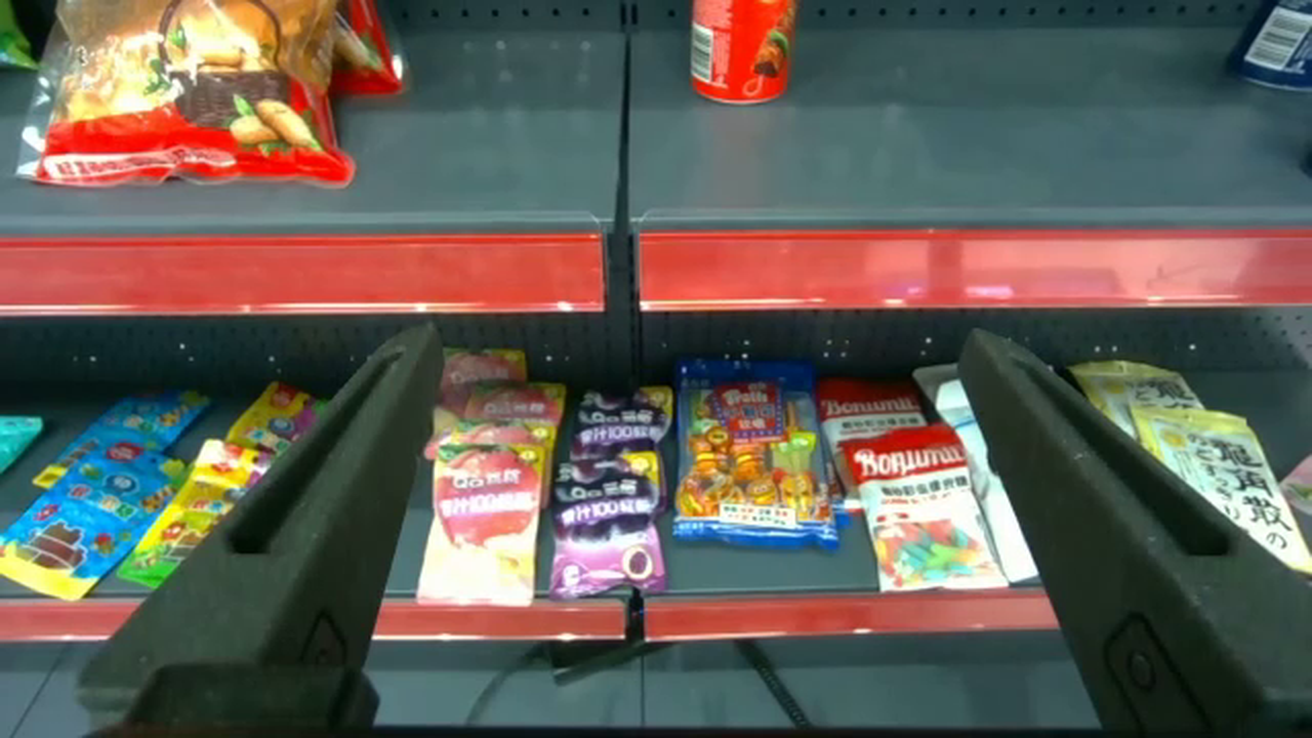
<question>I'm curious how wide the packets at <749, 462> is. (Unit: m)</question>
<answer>0.15 m.</answer>
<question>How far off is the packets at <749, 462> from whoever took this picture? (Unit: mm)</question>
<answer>683 mm.</answer>
